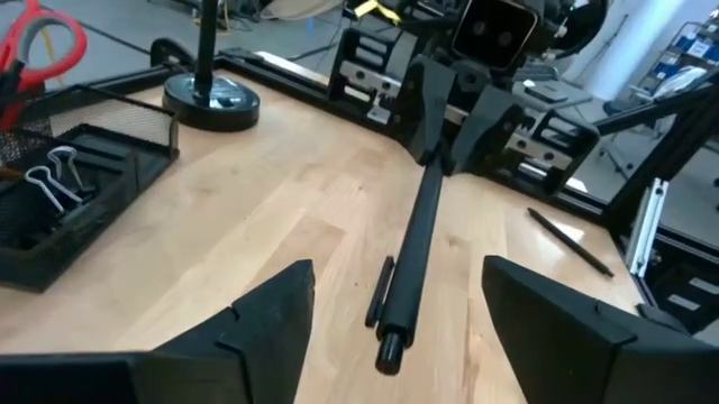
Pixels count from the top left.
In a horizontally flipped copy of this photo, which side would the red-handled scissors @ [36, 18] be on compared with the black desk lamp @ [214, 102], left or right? right
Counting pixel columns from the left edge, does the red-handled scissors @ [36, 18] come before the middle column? yes
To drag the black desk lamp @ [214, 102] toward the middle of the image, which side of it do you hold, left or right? right
